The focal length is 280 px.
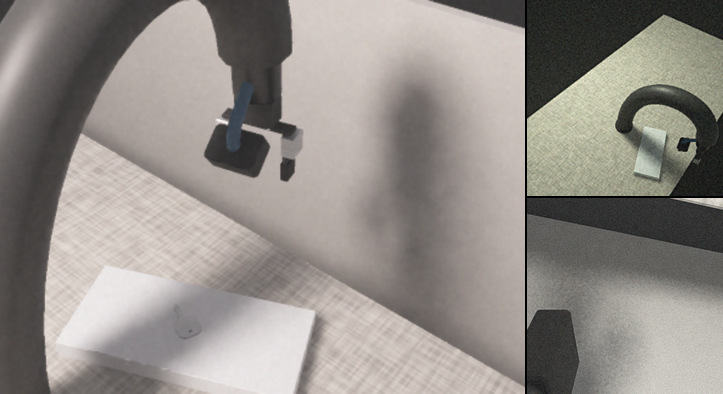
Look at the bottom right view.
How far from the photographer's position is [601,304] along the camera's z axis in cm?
58.8

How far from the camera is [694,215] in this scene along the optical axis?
798mm

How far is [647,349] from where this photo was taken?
0.515 meters

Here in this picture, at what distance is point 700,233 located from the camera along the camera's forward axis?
83.0cm

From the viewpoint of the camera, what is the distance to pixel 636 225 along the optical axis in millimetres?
833

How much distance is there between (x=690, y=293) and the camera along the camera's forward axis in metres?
0.670

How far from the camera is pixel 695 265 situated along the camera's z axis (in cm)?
77.7
